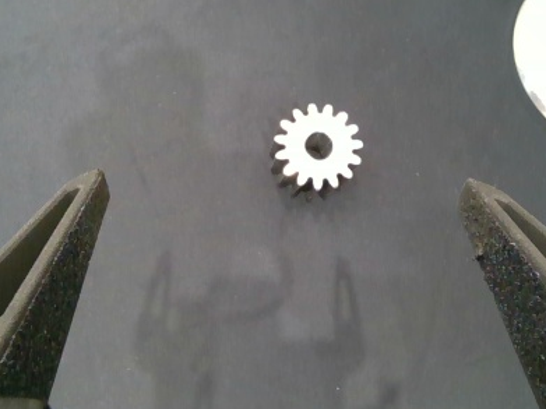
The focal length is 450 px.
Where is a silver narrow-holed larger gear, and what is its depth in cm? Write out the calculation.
Position in the image: (316, 143)
Edges: (317, 108), (317, 191)
Apparent size = 191 - 108 = 83 px
Physical size: about 4.7 cm
Depth = focal length * physical size / apparent size = 450 * 4.7 / 83 = 25.5 cm
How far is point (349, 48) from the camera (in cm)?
29.4
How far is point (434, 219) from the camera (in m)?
0.279
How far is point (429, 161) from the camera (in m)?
0.285
